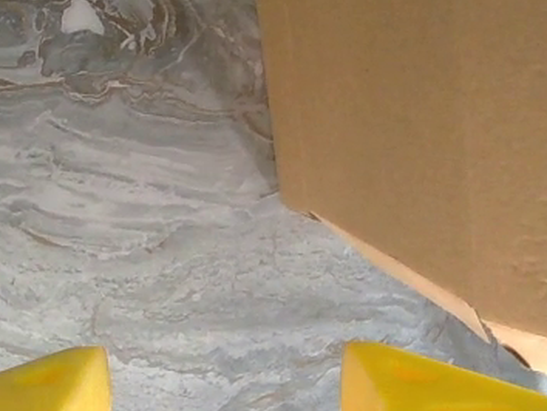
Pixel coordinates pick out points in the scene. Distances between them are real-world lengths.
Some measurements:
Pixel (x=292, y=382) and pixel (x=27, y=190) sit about 20.8 centimetres from each other.
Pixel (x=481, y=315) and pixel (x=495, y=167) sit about 4.8 centimetres from each other.
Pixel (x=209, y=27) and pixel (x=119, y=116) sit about 7.1 centimetres from each other.
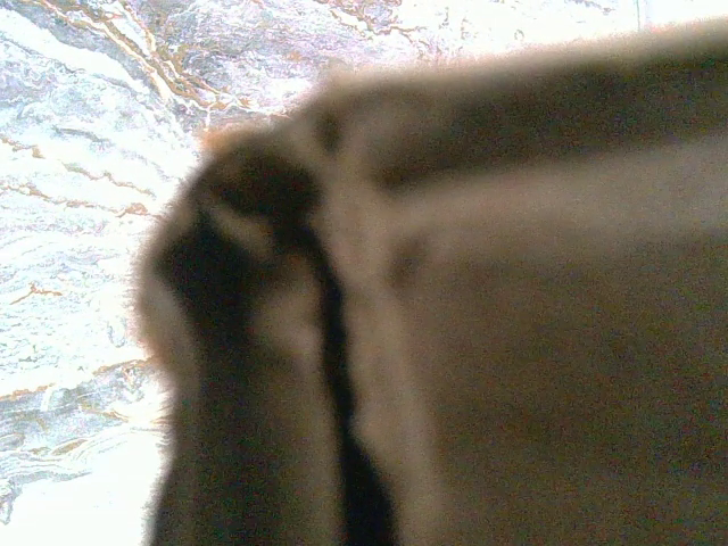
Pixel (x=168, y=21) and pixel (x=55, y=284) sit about 15.6 centimetres from each other.
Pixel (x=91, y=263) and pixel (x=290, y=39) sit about 18.3 centimetres from each other.
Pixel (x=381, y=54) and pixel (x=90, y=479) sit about 33.2 centimetres from each other.
